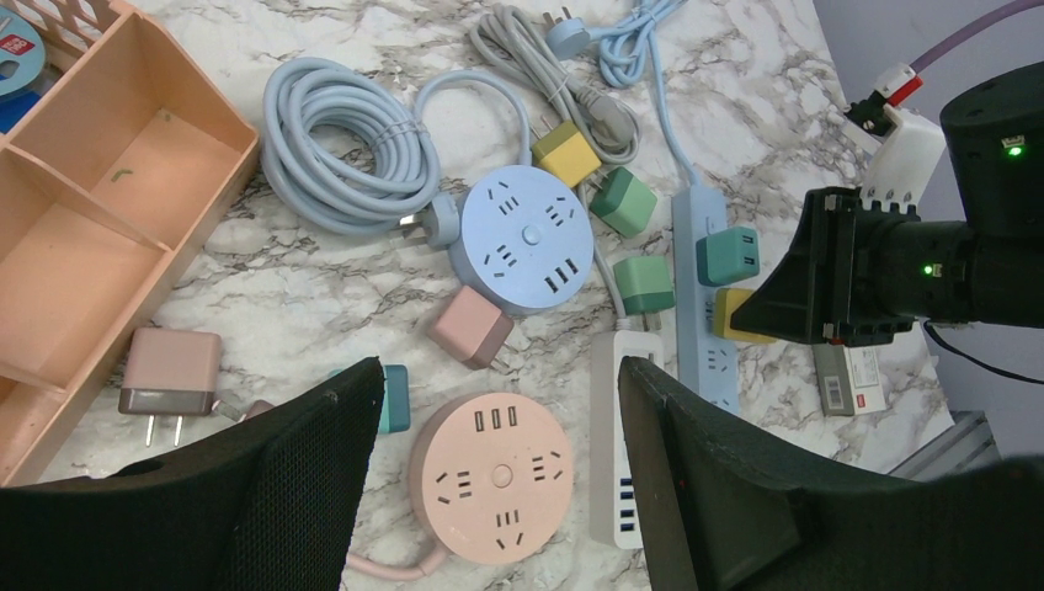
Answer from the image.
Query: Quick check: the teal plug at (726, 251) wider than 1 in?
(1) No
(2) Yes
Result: 2
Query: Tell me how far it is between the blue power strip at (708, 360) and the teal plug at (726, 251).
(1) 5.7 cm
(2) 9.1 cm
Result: 2
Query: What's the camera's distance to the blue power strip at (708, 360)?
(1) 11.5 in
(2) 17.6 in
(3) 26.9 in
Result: 2
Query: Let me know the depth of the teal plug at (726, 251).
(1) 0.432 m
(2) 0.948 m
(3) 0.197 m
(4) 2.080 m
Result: 1
